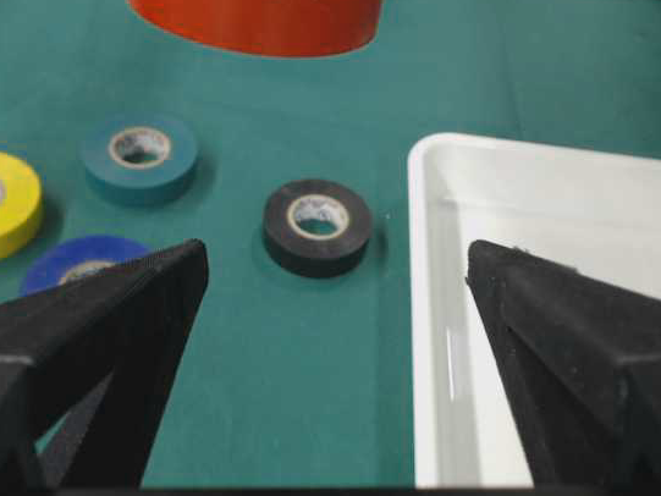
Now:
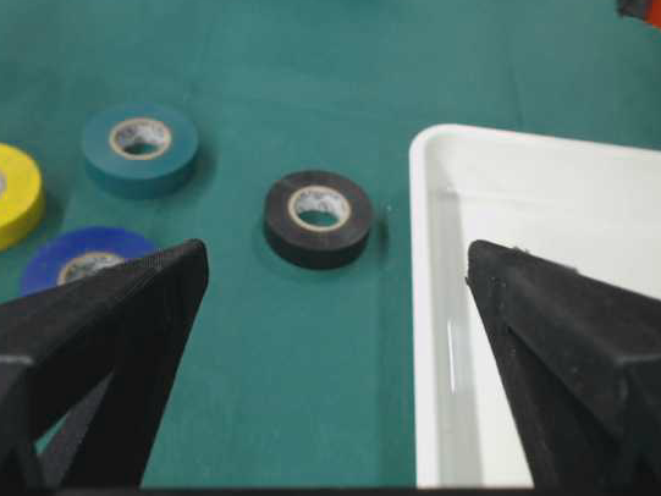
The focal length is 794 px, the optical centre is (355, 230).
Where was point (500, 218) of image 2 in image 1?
[499, 227]
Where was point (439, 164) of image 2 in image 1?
[438, 173]
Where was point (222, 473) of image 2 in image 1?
[221, 482]
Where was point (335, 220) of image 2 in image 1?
[334, 229]
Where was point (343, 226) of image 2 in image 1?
[342, 235]
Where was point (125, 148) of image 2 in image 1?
[124, 157]
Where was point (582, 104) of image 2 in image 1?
[581, 113]
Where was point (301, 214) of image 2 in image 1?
[300, 223]
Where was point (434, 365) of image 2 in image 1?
[433, 374]
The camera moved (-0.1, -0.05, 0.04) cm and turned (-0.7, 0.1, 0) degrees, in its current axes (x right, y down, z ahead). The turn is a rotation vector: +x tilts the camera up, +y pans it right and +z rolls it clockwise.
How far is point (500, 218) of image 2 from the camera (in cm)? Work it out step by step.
In image 1: (499, 227)
Lens distortion: small
With the camera's turn undone = (499, 227) rotated by (0.7, -0.1, 0) degrees = (498, 217)
Disparity in x = 498 − 500 = -2 px, too small to triangulate
Depth ≈ 51.3 cm
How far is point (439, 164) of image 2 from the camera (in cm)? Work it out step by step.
In image 1: (438, 173)
Lens distortion: small
With the camera's turn undone = (438, 173) rotated by (0.7, -0.1, 0) degrees = (437, 163)
Disparity in x = 437 − 439 = -2 px, too small to triangulate
Depth ≈ 50.5 cm
